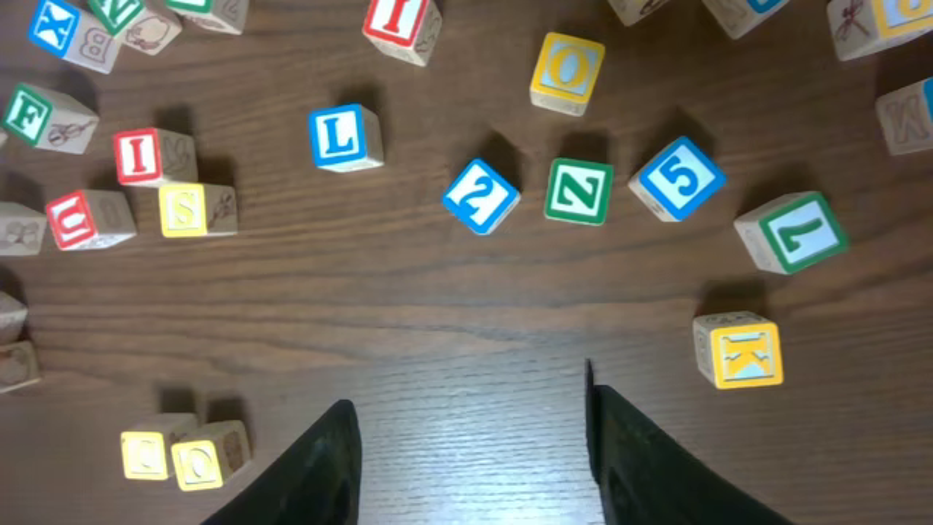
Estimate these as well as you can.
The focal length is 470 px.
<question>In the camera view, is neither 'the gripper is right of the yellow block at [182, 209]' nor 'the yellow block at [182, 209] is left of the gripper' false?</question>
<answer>yes</answer>
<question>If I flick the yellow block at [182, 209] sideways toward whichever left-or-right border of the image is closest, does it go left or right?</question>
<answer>left</answer>
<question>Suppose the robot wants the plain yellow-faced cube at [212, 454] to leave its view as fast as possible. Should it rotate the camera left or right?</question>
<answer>right</answer>
